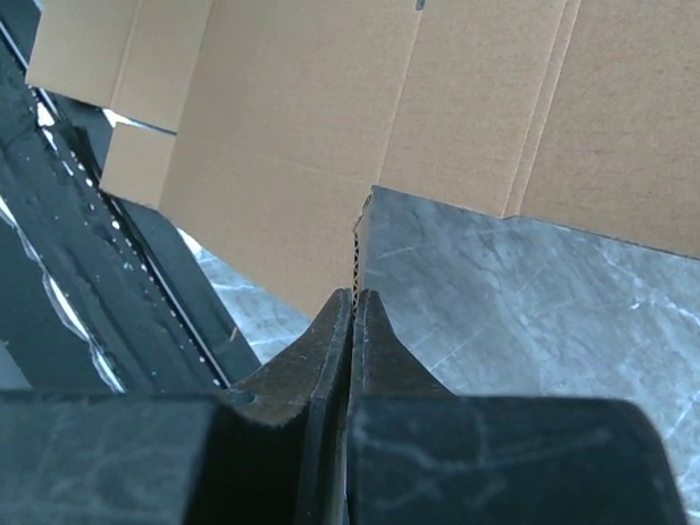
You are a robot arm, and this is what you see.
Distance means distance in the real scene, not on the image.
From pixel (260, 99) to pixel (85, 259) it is 21.6 cm.
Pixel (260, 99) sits 27.2 cm from the camera.
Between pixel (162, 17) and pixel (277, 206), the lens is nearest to pixel (277, 206).
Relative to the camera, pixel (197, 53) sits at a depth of 38.2 cm.
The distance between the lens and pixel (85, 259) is 40.0 cm.
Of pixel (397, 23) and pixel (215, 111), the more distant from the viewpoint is pixel (215, 111).
